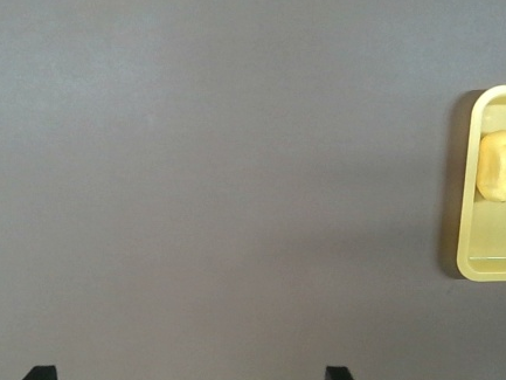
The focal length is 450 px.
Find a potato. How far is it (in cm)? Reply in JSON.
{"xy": [504, 161], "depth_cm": 58.3}
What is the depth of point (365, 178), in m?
0.619
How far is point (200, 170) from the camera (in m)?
0.623
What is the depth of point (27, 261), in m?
0.660
